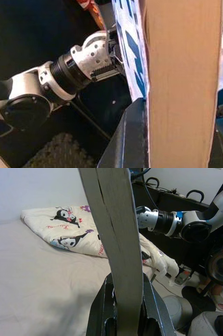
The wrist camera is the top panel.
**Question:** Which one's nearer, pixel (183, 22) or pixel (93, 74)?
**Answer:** Pixel (183, 22).

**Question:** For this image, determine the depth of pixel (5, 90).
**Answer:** About 14.9in.

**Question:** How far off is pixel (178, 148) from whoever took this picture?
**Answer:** About 2.4in.

